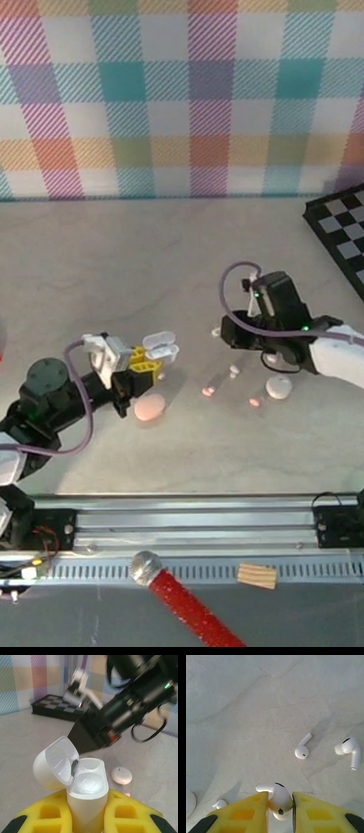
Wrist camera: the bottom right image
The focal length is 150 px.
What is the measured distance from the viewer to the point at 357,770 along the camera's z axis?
5.74 inches

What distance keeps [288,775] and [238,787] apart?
0.279 feet

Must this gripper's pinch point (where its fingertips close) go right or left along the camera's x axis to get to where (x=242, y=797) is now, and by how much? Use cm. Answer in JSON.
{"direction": "left", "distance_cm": 5.1}

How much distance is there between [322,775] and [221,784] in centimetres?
16.1

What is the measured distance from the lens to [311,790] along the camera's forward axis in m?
0.165

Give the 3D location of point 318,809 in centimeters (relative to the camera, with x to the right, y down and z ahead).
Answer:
(2.1, 3.1, 6.9)

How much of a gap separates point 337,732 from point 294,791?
0.279 ft

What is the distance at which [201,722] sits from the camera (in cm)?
29.0

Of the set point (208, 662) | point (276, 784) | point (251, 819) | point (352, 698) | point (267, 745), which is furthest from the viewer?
point (208, 662)

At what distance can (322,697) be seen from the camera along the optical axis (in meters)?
0.176

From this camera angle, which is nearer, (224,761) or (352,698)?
(352,698)

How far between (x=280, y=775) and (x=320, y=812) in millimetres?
119

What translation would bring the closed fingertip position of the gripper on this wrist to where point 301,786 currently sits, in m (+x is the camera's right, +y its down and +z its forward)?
(0.028, 0.015, 0.079)

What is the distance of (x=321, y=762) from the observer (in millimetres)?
165

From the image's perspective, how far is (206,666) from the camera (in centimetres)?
31.5

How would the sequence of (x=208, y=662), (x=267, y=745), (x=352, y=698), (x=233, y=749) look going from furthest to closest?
(x=208, y=662) > (x=233, y=749) > (x=267, y=745) > (x=352, y=698)

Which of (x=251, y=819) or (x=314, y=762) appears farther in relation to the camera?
(x=314, y=762)

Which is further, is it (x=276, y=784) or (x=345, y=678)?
(x=345, y=678)

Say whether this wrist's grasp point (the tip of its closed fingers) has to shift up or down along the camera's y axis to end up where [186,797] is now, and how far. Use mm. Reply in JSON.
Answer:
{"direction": "down", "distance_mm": 55}

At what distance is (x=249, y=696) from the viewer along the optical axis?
0.777 ft

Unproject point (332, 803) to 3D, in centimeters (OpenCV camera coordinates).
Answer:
(6.2, 6.3, 15.2)

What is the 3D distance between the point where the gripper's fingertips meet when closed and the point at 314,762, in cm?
8.8

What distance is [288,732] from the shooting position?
0.192 meters

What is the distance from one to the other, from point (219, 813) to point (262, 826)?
2.0 centimetres

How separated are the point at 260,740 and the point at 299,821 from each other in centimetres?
15.8

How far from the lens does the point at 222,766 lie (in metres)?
0.243

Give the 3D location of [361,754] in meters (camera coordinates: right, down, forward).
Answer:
(0.088, 0.011, 0.146)
